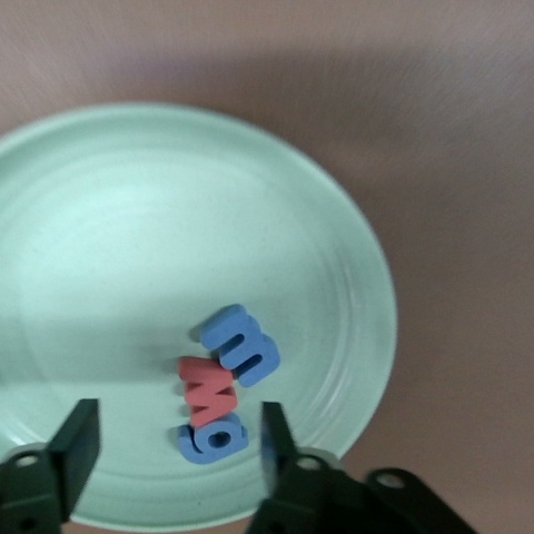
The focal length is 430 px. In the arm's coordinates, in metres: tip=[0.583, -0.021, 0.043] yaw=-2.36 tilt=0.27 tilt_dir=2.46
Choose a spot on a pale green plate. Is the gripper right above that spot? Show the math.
Pale green plate: at (66, 261)
Where the gripper would land: (181, 379)
Gap right in the image ≈ -0.047 m
Gap up in the image ≈ 0.056 m
Image right, in the arm's axes = (cos(yaw), sin(yaw)) = (cos(-2.36), sin(-2.36)) = (-0.710, -0.704)
Image up, in the arm's axes = (-sin(yaw), cos(yaw)) = (0.704, -0.710)
Move = gap right * image right + gap up * image up = -0.047 * (-0.710, -0.704) + 0.056 * (0.704, -0.710) = (0.073, -0.007) m
Target = tip + move = (0.583, -0.021) + (0.073, -0.007) = (0.656, -0.028) m
Length of the move = sqrt(0.073^2 + (-0.007)^2) = 0.073 m
Lined up (within 0.02 m)? 0.073 >= 0.02, so no
